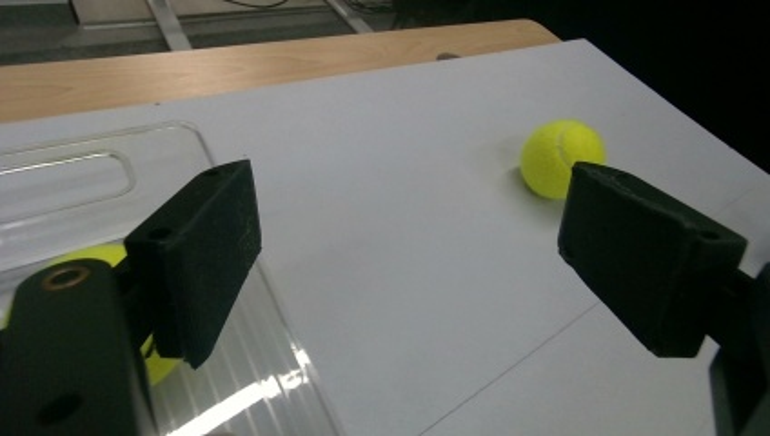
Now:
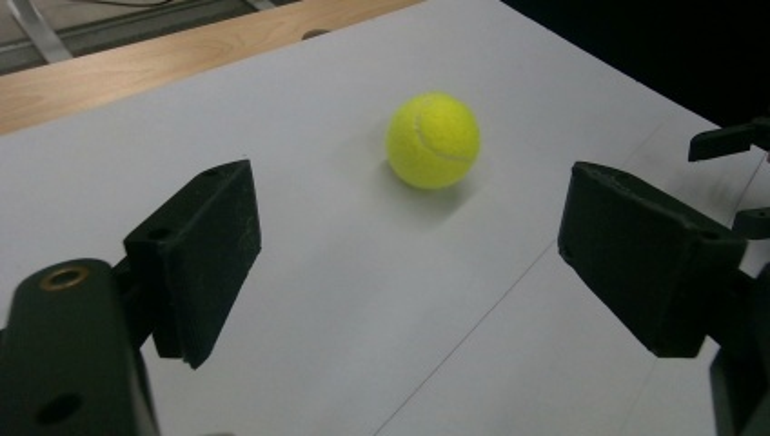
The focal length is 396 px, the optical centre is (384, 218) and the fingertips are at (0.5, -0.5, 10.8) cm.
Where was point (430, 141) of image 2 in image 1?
[568, 156]
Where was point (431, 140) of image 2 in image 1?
[569, 156]
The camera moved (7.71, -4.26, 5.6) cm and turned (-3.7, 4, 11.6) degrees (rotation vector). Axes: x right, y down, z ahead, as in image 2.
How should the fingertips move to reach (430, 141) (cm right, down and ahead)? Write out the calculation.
In image 1: (568, 156)
Lens distortion: small
With the camera's turn undone = (568, 156) rotated by (3.7, -4, -11.6) degrees = (520, 99)
Disparity in x = 520 - 430 = 90 px
Pixels from centre = 520 - 384 = 136 px
Depth = (focal length * move right - pixels from centre * move ahead) / disparity = (396 * 7.71 - 136 * 5.6) / 90 = (3053.16 - 761.6) / 90 = 2291.56 / 90 = 25.5 cm
Right of the camera = (x - centre x) * depth / focal length = (430 - 384) * 25.5 / 396 = 3.0 cm
Down from the camera = (y - centre y) * depth / focal length = (141 - 218) * 25.5 / 396 = -5.0 cm
Offset = (right, down, depth) - fingertips = (3.0, -5.0, 25.5) - (0.5, -0.5, 10.8) = (2.5, -4.5, 14.7) cm
Between the fingers? no
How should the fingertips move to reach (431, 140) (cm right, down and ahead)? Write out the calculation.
In image 1: (569, 156)
Lens distortion: small
With the camera's turn undone = (569, 156) rotated by (3.7, -4, -11.6) degrees = (521, 99)
Disparity in x = 521 - 431 = 90 px
Pixels from centre = 521 - 384 = 137 px
Depth = (focal length * move right - pixels from centre * move ahead) / disparity = (396 * 7.71 - 137 * 5.6) / 90 = (3053.16 - 767.2) / 90 = 2285.96 / 90 = 25.4 cm
Right of the camera = (x - centre x) * depth / focal length = (431 - 384) * 25.4 / 396 = 3.0 cm
Down from the camera = (y - centre y) * depth / focal length = (140 - 218) * 25.4 / 396 = -5.0 cm
Offset = (right, down, depth) - fingertips = (3.0, -5.0, 25.4) - (0.5, -0.5, 10.8) = (2.5, -4.5, 14.6) cm
Between the fingers? no
